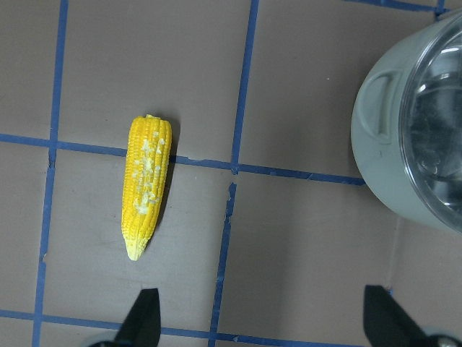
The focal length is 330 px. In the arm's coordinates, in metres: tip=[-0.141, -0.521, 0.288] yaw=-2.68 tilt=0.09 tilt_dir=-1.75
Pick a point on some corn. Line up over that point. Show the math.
Corn: at (149, 136)
Spot straight below the gripper: (232, 208)
Gap right in the picture ≈ -0.098 m
Gap up in the picture ≈ 0.095 m
Picture right, in the arm's axes = (cos(yaw), sin(yaw)) = (cos(-2.68), sin(-2.68)) = (-0.895, -0.445)
Picture up, in the arm's axes = (-sin(yaw), cos(yaw)) = (0.445, -0.895)
Move = gap right × picture right + gap up × picture up = -0.098 × (-0.895, -0.445) + 0.095 × (0.445, -0.895) = (0.130, -0.041) m
Goal = tip + move = (-0.141, -0.521) + (0.130, -0.041) = (-0.011, -0.562) m
Distance to move = √(0.130² + (-0.041)²) = 0.136 m
Lined up already (within 0.02 m)? 0.136 ≥ 0.02, so no
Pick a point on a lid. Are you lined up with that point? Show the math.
Lid: at (430, 126)
Spot straight below the gripper: (232, 208)
Gap right in the picture ≈ 0.243 m
Gap up in the picture ≈ 0.102 m
Picture right, in the arm's axes = (cos(yaw), sin(yaw)) = (cos(-2.68), sin(-2.68)) = (-0.895, -0.445)
Picture up, in the arm's axes = (-sin(yaw), cos(yaw)) = (0.445, -0.895)
Move = gap right × picture right + gap up × picture up = 0.243 × (-0.895, -0.445) + 0.102 × (0.445, -0.895) = (-0.172, -0.199) m
Goal = tip + move = (-0.141, -0.521) + (-0.172, -0.199) = (-0.313, -0.720) m
Distance to move = √((-0.172)² + (-0.199)²) = 0.263 m
Lined up (within 0.02 m)? 0.263 ≥ 0.02, so no
